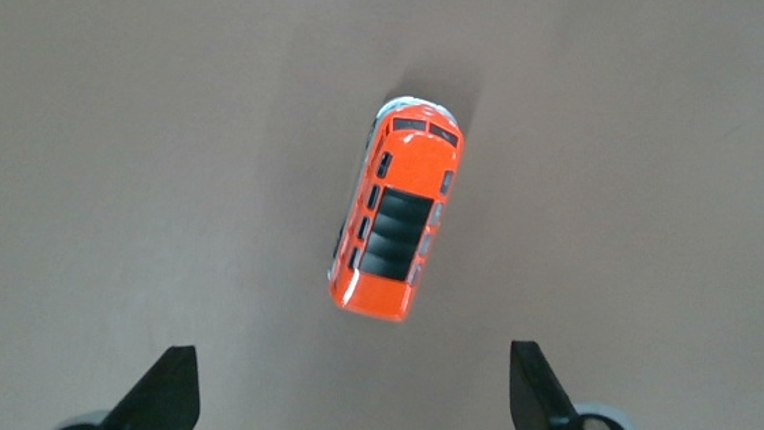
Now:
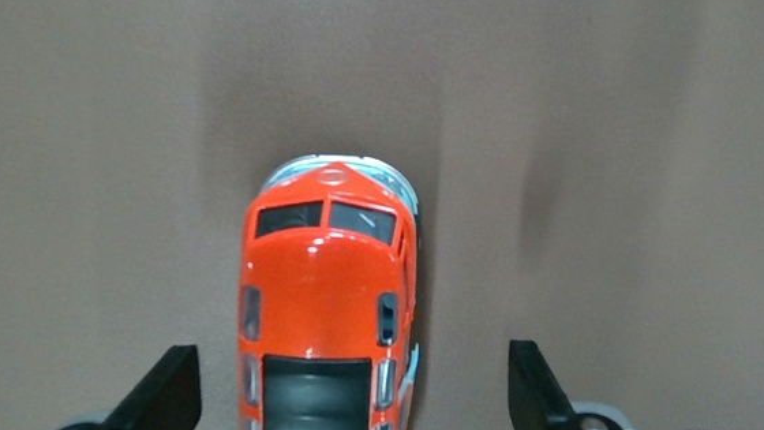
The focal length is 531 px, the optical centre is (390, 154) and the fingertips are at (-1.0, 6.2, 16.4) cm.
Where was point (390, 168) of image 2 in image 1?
[450, 113]
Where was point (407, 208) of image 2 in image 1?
[461, 135]
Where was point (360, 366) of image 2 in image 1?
[428, 201]
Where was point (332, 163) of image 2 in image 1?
[422, 103]
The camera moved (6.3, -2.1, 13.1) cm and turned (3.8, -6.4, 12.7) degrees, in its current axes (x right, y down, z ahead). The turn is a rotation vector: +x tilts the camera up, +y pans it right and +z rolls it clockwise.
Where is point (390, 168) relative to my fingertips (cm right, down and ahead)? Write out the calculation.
In image 1: (450, 113)
Lens distortion: small
Corrected for the turn = (450, 113) rotated by (-3.8, 6.4, -12.7) degrees = (503, 129)
Shift in x = 503 − 390 = 113 px
Pixels from centre = 503 − 390 = 113 px
Depth = (focal length × move right − pixels from centre × move ahead) ÷ shift = (531 × 6.3 − 113 × 13.1) ÷ 113 = (3345.3 − 1480.3) ÷ 113 = 1865 ÷ 113 = 16.5 cm
Right of the camera = (x − centre x) × depth ÷ focal length = (390 − 390) × 16.5 ÷ 531 = 0.0 cm
Down from the camera = (y − centre y) × depth ÷ focal length = (168 − 154) × 16.5 ÷ 531 = 0.4 cm
From the fingertips = (right, down, depth) − fingertips = (0.0, 0.4, 16.5) − (-1.0, 6.2, 16.4) = (1.0, -5.8, 0.1) cm
Would the fingertips close on that exact spot? no
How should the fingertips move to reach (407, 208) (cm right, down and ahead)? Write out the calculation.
In image 1: (461, 135)
Lens distortion: small
Corrected for the turn = (461, 135) rotated by (-3.8, 6.4, -12.7) degrees = (520, 148)
Shift in x = 520 − 407 = 113 px
Pixels from centre = 520 − 390 = 130 px
Depth = (focal length × move right − pixels from centre × move ahead) ÷ shift = (531 × 6.3 − 130 × 13.1) ÷ 113 = (3345.3 − 1703) ÷ 113 = 1642.3 ÷ 113 = 14.5 cm
Right of the camera = (x − centre x) × depth ÷ focal length = (407 − 390) × 14.5 ÷ 531 = 0.5 cm
Down from the camera = (y − centre y) × depth ÷ focal length = (208 − 154) × 14.5 ÷ 531 = 1.5 cm
From the fingertips = (right, down, depth) − fingertips = (0.5, 1.5, 14.5) − (-1.0, 6.2, 16.4) = (1.5, -4.7, -1.9) cm
Would the fingertips close on that exact spot? no
